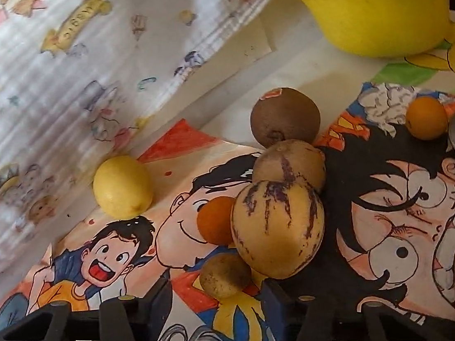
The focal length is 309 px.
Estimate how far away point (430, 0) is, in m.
0.188
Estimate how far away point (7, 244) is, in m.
0.229
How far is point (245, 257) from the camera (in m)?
0.161
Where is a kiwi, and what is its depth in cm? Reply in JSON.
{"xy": [284, 117], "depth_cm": 21.8}
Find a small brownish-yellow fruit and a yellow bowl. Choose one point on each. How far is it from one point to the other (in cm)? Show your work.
Small brownish-yellow fruit: pixel (225, 276), depth ≈ 16.9 cm
Yellow bowl: pixel (376, 26), depth ≈ 23.5 cm
Difference in the image plane ≈ 27.1 cm
Depth difference = 23.5 - 16.9 = 6.6 cm
Straight-line distance = √(difference in the image plane² + depth difference²) = √(27.1² + 6.6²) = 27.9 cm
